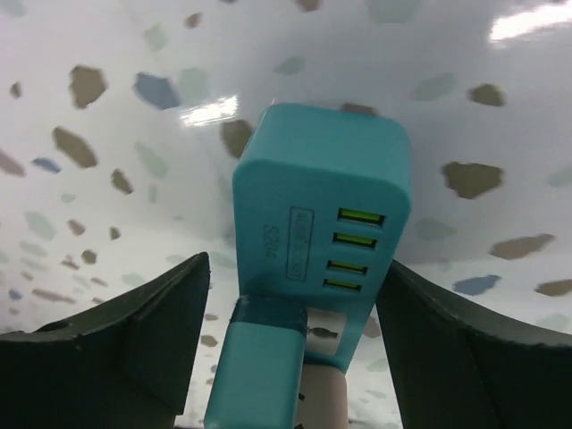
point (75, 399) camera range: 6.3 cm.
point (275, 358) camera range: 11.1 cm.
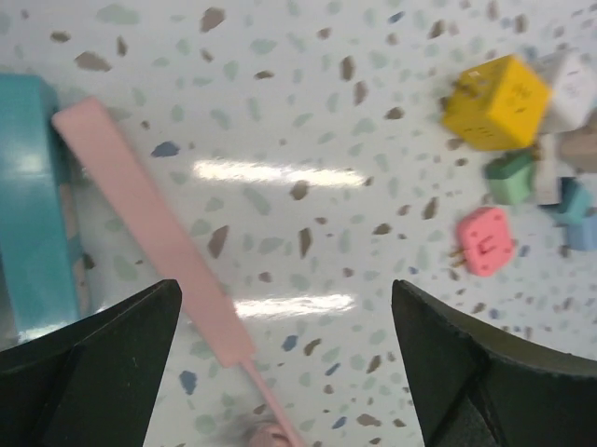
point (578, 94) camera range: 33.8 cm.
point (561, 244) camera range: 44.0 cm.
